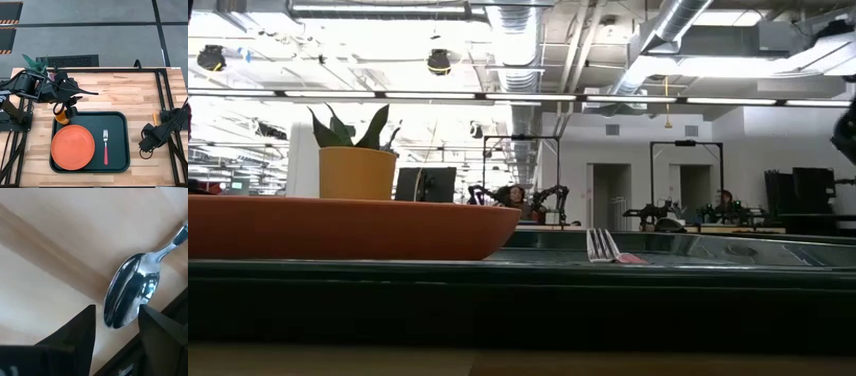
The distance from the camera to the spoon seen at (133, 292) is 0.12 m.
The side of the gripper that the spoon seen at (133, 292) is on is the right.
